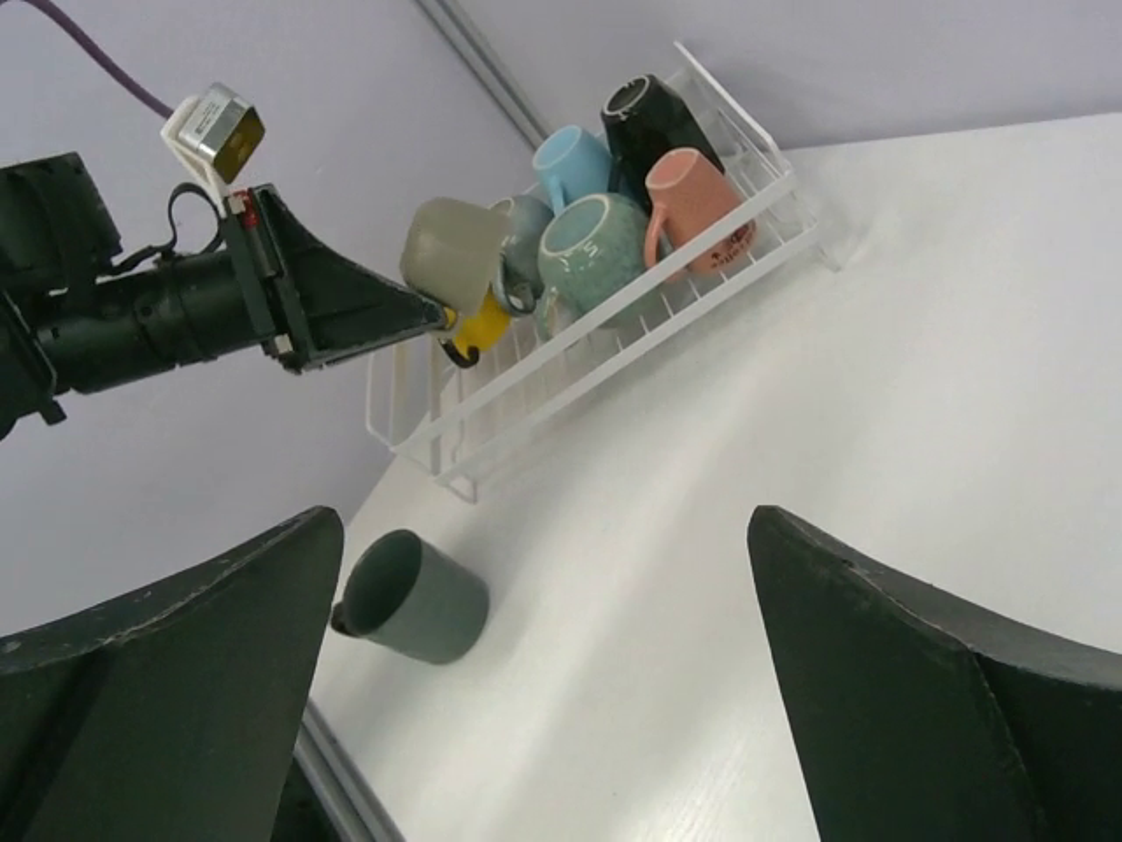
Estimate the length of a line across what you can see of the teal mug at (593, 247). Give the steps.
Real size ~ 10.2 cm
Edges: (544, 284), (643, 212)
Size in the image = sqrt((643 - 544)**2 + (284 - 212)**2) = 122 px
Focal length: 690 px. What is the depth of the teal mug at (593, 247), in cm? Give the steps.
Depth = focal length * real size / size in the image = 690 * 10.2 / 122 = 57.7 cm
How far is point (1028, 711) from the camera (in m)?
0.063
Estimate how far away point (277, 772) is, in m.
0.115
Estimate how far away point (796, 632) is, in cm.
12.2
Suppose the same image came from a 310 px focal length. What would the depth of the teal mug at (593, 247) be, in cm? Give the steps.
Depth = focal length * real size / size in the image = 310 * 10.2 / 122 = 25.9 cm
